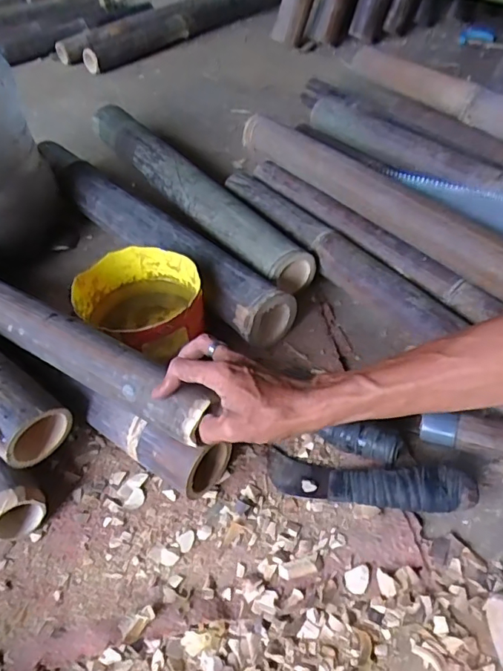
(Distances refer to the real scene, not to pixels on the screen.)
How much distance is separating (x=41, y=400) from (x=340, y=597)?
1.101 feet

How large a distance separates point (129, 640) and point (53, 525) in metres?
0.14

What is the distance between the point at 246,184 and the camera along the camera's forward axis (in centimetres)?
81.9

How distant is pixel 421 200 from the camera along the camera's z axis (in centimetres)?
67.2

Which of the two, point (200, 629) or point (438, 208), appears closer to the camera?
point (200, 629)

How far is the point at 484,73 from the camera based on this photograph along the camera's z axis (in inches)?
46.71

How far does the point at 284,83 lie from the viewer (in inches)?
46.29

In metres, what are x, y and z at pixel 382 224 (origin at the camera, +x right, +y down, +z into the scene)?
(0.183, -0.155, 0.707)

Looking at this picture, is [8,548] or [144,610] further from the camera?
[8,548]

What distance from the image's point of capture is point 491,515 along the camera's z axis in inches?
19.72

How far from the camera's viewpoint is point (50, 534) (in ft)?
1.66

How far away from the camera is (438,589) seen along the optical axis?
0.46 metres

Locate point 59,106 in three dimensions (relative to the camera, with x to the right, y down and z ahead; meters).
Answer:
(-0.430, -0.513, 1.138)

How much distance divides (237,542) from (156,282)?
356 millimetres

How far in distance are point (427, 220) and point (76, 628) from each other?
23.24 inches

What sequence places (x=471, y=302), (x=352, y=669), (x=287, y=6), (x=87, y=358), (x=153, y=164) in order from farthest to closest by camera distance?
1. (x=287, y=6)
2. (x=153, y=164)
3. (x=471, y=302)
4. (x=87, y=358)
5. (x=352, y=669)

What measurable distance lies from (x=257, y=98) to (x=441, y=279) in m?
0.73

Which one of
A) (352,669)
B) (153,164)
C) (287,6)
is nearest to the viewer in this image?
(352,669)

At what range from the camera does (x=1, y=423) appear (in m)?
0.47

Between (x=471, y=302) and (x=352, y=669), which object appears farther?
(x=471, y=302)

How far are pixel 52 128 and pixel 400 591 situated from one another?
1.12 meters

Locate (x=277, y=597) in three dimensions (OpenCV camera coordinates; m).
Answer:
(0.023, 0.236, 0.457)

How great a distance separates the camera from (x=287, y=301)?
0.63 m
